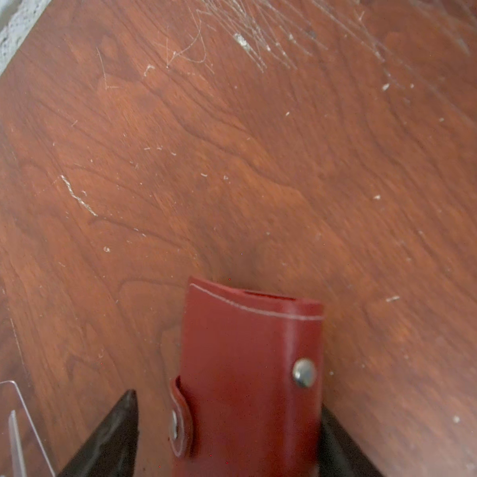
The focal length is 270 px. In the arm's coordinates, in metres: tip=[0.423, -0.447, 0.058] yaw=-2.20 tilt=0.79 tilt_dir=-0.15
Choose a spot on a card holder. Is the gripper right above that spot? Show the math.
Card holder: pixel (249, 351)
Where the gripper would land: (216, 403)
Gap right in the picture: about 0.017 m
Gap up in the picture: about 0.019 m
Picture right, in the arm's axes = (cos(yaw), sin(yaw)) = (cos(-2.20), sin(-2.20)) = (-0.589, -0.808)
Picture up, in the arm's axes = (-sin(yaw), cos(yaw)) = (0.808, -0.589)
Move = gap right * picture right + gap up * picture up = 0.017 * (-0.589, -0.808) + 0.019 * (0.808, -0.589) = (0.005, -0.025) m
Target = tip + move = (0.423, -0.447) + (0.005, -0.025) = (0.428, -0.472) m
Distance to move = sqrt(0.005^2 + (-0.025)^2) = 0.025 m
Lined up (within 0.02 m)? 0.025 >= 0.02, so no
